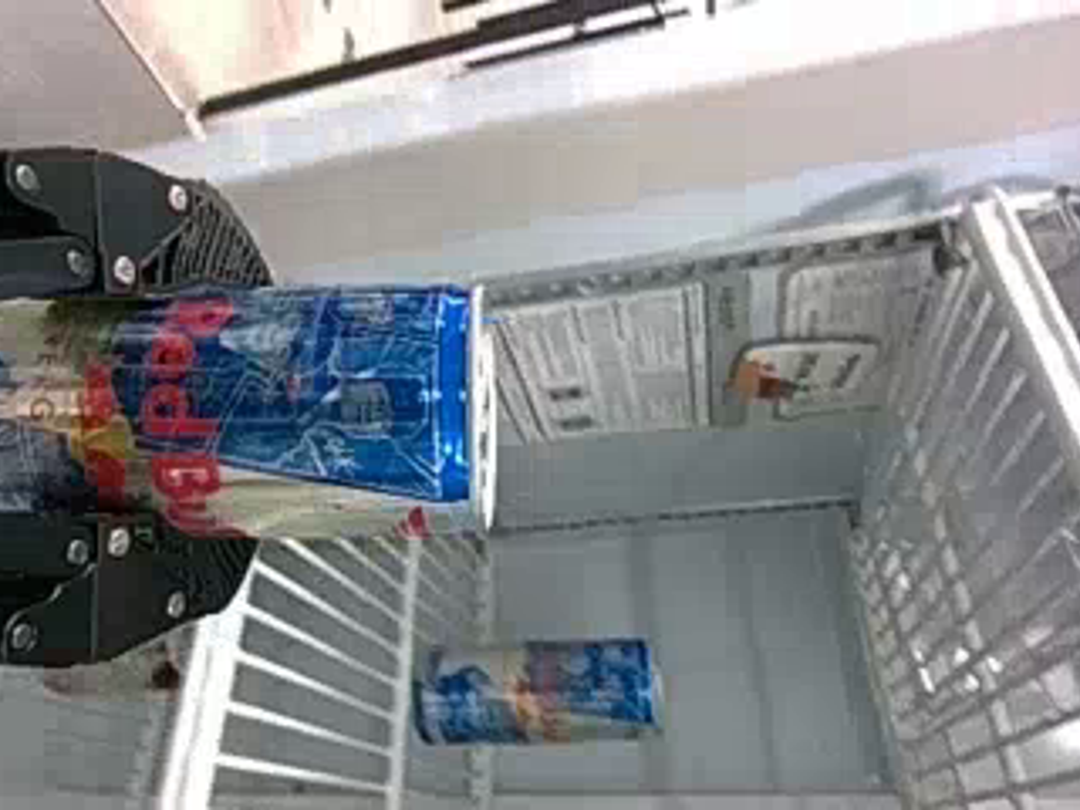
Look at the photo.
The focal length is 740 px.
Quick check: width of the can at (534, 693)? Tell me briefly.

Probably around 4.9 cm.

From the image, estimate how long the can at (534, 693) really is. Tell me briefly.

Roughly 13.0 cm.

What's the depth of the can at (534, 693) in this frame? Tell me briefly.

38.5 cm from the camera.

